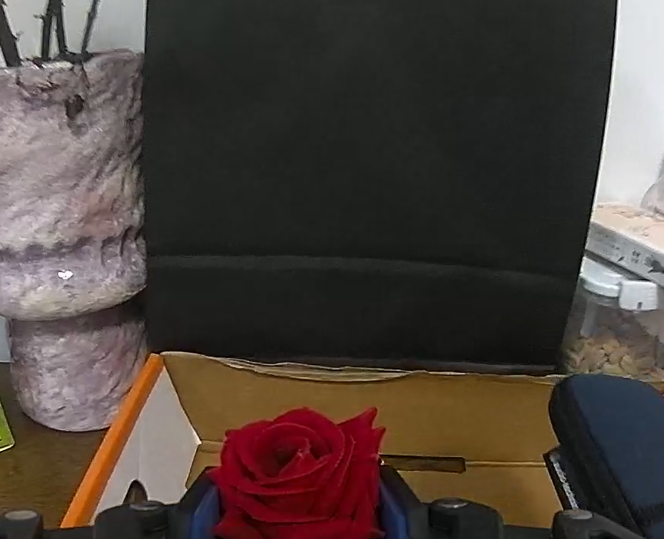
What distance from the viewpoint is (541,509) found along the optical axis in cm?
30.3

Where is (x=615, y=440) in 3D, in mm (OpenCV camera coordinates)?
(96, 54, 169)

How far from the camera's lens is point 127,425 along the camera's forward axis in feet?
0.831

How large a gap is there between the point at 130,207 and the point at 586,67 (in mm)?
260

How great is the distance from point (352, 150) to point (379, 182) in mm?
22

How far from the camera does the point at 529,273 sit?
318 millimetres

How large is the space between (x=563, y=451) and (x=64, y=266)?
262mm

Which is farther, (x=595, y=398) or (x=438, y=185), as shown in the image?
(x=438, y=185)

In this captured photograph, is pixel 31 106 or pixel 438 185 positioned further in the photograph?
pixel 438 185

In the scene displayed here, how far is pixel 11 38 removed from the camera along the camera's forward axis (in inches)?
9.96

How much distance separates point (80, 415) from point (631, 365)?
375mm

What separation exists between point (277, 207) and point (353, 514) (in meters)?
0.203

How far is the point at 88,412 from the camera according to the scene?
1.118 feet

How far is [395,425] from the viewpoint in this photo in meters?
0.330

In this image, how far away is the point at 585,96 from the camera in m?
0.277

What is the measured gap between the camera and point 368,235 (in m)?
0.310

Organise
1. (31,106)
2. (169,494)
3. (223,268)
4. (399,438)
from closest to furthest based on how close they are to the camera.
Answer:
(31,106)
(169,494)
(223,268)
(399,438)

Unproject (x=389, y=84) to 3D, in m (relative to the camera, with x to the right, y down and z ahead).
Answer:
(0.030, -0.095, 0.282)

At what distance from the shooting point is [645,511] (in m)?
0.145

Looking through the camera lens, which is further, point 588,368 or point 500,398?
point 588,368

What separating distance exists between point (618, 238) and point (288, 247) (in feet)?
0.702

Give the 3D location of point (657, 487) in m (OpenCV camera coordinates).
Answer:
(0.106, 0.066, 0.153)

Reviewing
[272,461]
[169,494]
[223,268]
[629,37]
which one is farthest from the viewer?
[629,37]
